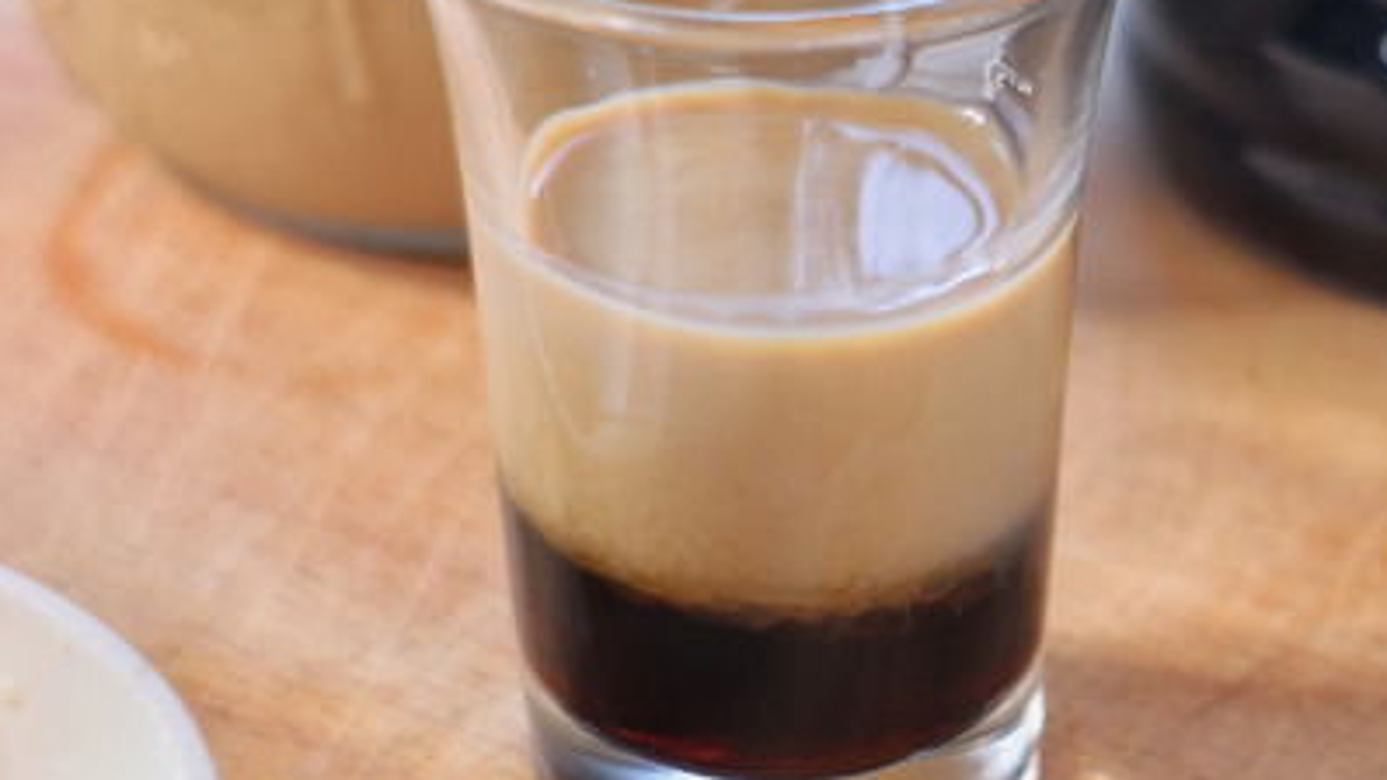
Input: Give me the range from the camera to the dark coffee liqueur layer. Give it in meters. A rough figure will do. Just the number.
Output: 0.28
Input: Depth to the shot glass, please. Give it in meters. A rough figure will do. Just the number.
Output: 0.27
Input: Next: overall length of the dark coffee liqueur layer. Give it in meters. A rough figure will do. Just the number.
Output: 0.03
